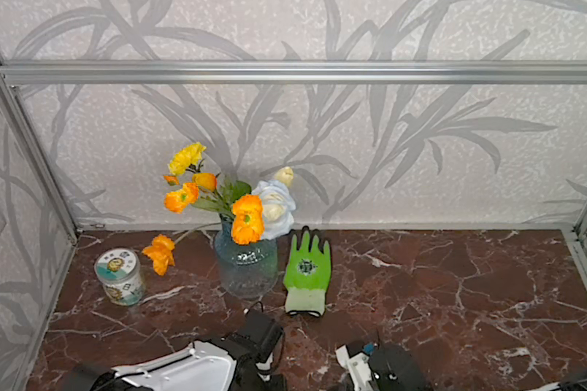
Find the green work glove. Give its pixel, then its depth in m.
(307, 276), 1.137 m
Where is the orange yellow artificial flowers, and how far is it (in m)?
(264, 211), 0.798 m
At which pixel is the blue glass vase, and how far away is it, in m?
(248, 272), 1.112 m
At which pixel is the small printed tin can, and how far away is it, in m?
(121, 276), 1.050 m
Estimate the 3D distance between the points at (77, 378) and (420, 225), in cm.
91.6
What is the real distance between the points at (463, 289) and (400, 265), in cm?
14.1
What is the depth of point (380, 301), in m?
1.11
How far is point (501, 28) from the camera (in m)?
0.93
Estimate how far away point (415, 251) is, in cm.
119.6
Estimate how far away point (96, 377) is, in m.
0.51
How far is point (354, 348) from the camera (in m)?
0.88
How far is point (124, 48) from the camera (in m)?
0.95
